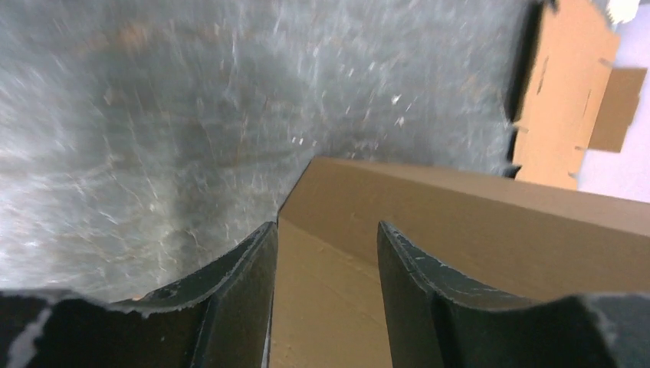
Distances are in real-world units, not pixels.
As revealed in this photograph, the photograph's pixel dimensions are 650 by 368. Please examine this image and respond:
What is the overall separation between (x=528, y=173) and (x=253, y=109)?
0.524m

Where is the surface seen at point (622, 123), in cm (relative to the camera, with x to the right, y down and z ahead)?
(62.1, -13.0, 69.6)

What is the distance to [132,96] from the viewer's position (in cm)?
19.6

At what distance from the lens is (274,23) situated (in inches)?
9.42

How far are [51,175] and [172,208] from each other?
0.220 ft

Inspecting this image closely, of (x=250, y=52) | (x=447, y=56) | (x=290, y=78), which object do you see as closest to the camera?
(x=250, y=52)

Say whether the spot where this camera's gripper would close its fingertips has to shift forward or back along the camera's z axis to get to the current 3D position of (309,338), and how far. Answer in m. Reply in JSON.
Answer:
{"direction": "forward", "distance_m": 0.061}

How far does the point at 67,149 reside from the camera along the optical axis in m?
0.183

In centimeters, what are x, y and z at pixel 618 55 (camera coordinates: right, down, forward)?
(62.4, -28.1, 71.1)

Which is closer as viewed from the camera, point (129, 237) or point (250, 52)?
point (129, 237)

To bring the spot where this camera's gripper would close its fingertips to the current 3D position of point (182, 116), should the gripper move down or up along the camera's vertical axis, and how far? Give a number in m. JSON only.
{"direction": "up", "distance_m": 0.064}

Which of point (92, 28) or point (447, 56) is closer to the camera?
point (92, 28)

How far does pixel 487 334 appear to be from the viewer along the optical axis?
47 mm

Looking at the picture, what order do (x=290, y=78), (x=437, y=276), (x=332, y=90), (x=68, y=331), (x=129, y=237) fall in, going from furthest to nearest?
(x=332, y=90) > (x=290, y=78) > (x=129, y=237) > (x=437, y=276) > (x=68, y=331)

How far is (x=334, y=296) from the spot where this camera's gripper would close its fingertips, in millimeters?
73

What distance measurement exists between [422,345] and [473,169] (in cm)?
43.3

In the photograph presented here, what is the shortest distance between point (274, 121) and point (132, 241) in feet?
0.420

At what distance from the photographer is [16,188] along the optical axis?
0.174 metres

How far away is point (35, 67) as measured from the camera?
0.168 meters

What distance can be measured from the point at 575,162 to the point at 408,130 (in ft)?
1.920

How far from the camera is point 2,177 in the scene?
169mm

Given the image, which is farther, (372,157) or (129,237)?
(372,157)

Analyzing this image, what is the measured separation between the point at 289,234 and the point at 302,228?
0.047 feet

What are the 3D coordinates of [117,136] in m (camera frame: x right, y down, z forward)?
(-0.127, -0.029, 0.196)

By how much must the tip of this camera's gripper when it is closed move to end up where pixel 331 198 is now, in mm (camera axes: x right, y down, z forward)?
(3, -8, 96)

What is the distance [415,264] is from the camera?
0.300 feet

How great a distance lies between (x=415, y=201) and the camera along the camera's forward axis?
196 millimetres
